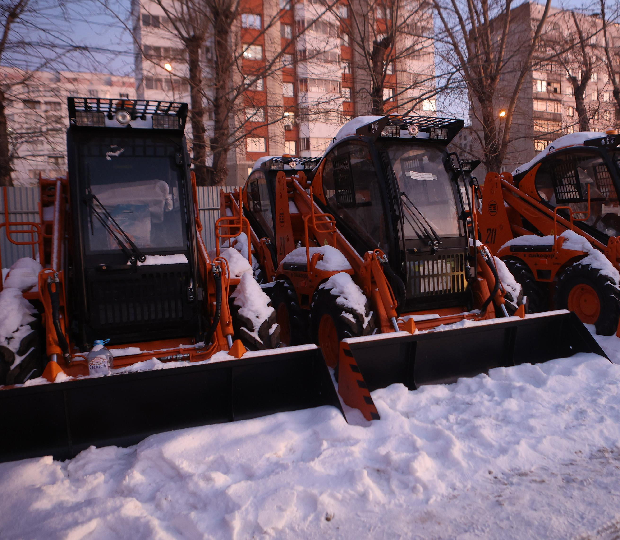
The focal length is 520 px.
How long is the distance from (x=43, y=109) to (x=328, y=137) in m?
14.8

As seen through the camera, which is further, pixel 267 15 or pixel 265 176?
pixel 267 15

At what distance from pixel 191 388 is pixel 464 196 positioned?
404cm

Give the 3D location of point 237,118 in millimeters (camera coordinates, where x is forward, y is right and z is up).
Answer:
(14584, -2045, 4260)

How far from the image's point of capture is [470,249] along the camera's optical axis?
6.07 meters

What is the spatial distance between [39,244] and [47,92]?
1018cm

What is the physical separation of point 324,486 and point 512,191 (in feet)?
23.5

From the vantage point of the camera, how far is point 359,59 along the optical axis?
1945cm

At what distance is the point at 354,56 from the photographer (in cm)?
1924

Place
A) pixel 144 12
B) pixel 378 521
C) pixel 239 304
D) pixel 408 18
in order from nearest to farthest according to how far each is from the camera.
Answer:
pixel 378 521
pixel 239 304
pixel 408 18
pixel 144 12

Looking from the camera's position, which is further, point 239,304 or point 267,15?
point 267,15

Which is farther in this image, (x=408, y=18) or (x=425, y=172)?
(x=408, y=18)

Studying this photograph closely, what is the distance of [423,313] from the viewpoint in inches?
235

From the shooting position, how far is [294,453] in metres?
3.47

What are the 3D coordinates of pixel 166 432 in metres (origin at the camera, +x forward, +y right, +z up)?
(3.73, -1.04, -1.18)

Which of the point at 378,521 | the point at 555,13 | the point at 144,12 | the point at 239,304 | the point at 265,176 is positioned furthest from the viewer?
the point at 144,12

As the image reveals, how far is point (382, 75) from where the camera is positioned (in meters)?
15.2

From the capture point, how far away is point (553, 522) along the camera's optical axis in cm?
276

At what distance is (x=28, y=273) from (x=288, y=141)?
21.8 metres

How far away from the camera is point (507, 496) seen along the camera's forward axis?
3.01 metres

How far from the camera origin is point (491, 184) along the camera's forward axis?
30.2ft

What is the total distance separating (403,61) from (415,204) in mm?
12453

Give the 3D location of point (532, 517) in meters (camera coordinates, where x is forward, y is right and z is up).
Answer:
(2.82, 1.21, -1.34)
